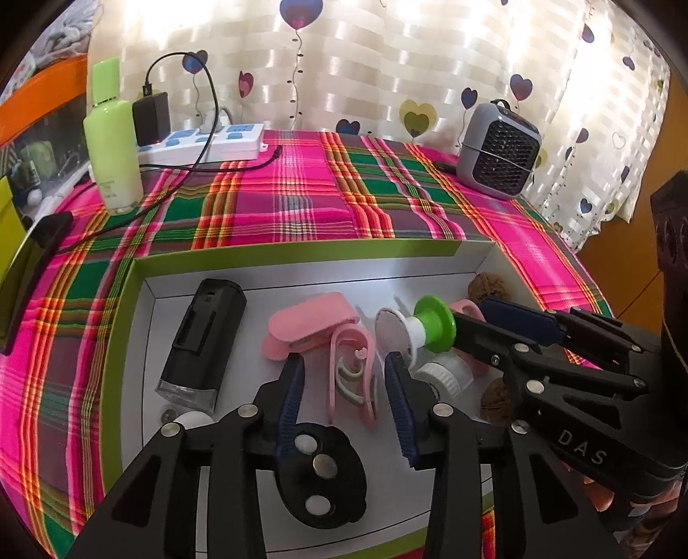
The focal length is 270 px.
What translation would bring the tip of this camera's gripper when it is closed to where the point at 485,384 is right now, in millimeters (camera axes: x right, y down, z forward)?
(86, 21, 7)

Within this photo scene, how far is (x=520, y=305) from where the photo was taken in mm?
133

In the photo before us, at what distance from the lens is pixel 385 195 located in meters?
0.254

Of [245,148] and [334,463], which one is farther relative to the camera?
[245,148]

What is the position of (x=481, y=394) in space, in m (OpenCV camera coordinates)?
(0.081, 0.061, 0.133)

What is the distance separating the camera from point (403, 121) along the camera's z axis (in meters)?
0.415

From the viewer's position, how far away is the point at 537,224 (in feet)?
1.039

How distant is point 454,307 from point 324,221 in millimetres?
120

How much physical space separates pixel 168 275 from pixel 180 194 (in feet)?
0.433

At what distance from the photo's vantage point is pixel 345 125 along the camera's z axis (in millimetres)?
375

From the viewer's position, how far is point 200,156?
223 millimetres

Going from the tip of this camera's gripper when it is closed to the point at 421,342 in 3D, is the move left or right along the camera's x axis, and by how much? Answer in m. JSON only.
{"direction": "right", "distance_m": 0.038}

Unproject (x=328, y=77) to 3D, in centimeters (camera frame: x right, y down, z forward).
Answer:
(-2.4, -33.8, 31.4)

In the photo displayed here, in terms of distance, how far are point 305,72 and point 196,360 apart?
42.2 cm

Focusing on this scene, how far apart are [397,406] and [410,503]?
5.9 centimetres

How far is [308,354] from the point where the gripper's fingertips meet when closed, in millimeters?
19

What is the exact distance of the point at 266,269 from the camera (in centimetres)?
14.2

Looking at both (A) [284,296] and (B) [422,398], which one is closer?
(B) [422,398]

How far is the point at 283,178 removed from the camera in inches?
9.47

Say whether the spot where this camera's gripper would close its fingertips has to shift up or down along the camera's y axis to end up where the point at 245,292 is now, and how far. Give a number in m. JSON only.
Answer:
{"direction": "up", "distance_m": 0.035}

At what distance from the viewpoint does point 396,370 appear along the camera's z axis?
10.2cm

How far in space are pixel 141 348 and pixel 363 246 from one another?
0.449 ft

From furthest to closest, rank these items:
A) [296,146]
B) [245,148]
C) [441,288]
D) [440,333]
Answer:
[296,146] > [245,148] > [441,288] > [440,333]

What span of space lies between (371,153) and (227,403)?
1.150 feet

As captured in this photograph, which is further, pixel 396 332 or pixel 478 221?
pixel 478 221

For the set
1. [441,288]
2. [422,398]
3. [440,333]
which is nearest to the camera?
[422,398]

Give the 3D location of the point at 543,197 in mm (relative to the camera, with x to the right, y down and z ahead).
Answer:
(545, -260, 536)
